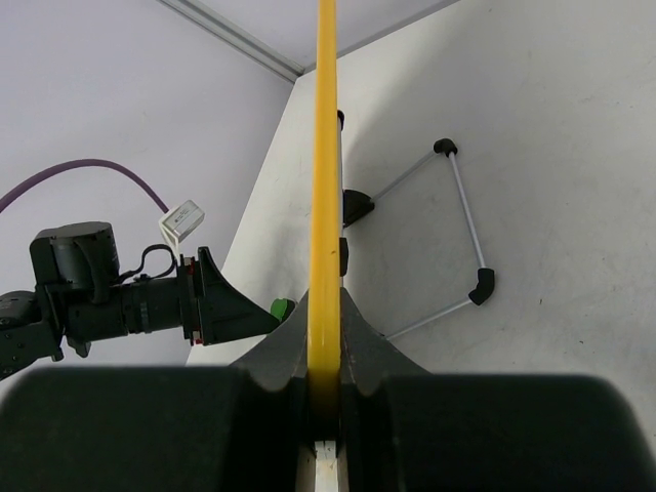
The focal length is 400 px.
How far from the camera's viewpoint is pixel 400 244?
36.1cm

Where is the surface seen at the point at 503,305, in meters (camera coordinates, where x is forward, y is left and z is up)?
(0.258, -0.113, -0.035)

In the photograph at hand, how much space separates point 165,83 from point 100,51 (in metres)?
0.104

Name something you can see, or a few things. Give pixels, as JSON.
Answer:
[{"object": "thin wire stand", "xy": [470, 233]}]

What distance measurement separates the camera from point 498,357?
25.0 centimetres

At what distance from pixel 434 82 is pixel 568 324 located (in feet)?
0.912

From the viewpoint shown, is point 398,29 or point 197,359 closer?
point 398,29

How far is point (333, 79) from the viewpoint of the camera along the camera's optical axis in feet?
0.386

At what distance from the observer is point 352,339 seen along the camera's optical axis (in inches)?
3.71

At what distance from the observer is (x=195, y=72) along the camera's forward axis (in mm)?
716

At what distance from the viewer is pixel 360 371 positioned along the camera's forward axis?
0.075 meters

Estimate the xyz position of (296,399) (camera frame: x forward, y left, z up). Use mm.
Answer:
(64, 5, -24)

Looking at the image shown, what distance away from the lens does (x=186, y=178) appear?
0.743 meters

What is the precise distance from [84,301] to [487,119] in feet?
1.293

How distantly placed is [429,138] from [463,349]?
7.90 inches

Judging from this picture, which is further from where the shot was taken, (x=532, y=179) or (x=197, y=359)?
(x=197, y=359)

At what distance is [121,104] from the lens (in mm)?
671
